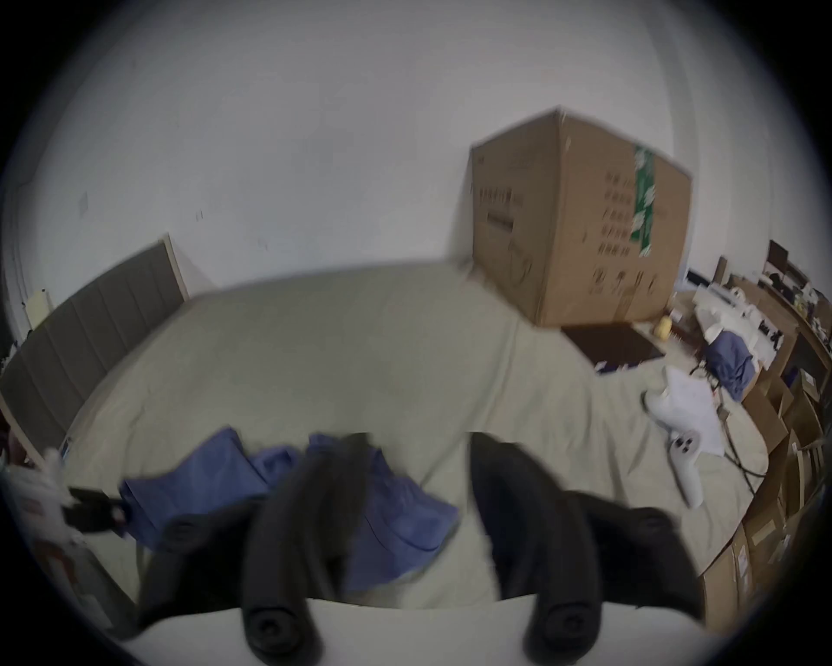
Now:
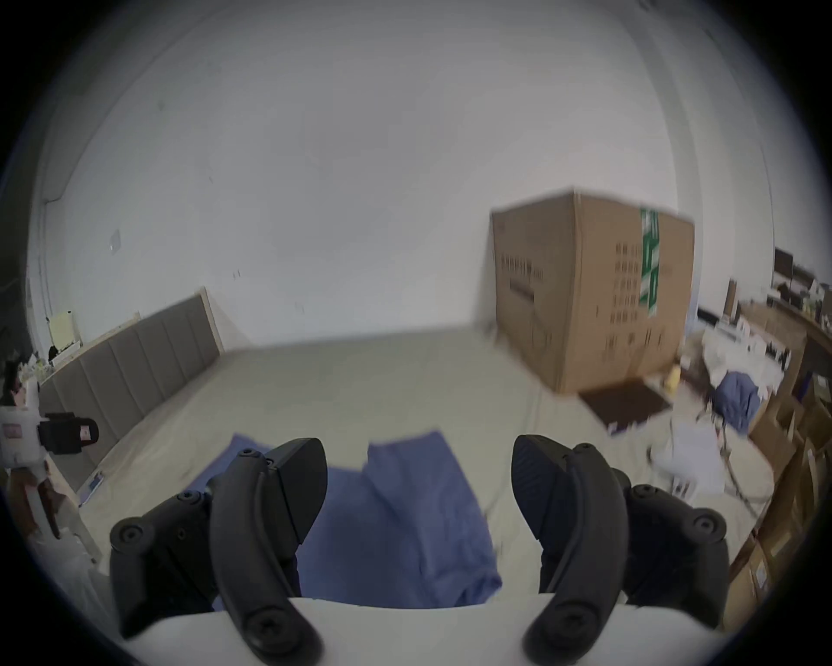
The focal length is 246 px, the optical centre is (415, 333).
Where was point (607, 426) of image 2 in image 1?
[595, 364]
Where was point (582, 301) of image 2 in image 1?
[567, 222]
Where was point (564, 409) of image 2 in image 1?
[544, 344]
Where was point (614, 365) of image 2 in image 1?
[600, 304]
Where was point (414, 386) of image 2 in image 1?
[377, 315]
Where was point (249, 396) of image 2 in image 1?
[205, 337]
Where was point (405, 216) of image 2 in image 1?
[377, 144]
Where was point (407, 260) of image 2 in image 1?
[378, 190]
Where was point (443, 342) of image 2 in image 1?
[413, 276]
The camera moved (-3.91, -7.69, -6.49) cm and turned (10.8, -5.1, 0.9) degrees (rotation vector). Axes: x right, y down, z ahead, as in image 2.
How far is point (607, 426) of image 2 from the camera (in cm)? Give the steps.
Match in image 1: (595, 364)
Lens distortion: too large to triangulate
Depth ≈ 43.2 cm
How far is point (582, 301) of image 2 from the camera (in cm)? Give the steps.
Match in image 1: (567, 222)
Lens distortion: too large to triangulate
Depth ≈ 47.4 cm
